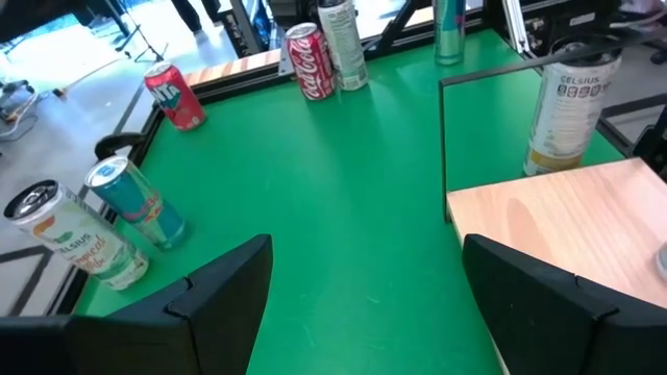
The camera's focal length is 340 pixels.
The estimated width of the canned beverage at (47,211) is 58 mm.
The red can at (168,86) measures 67 mm across.
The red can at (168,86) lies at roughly 613 mm from the camera.
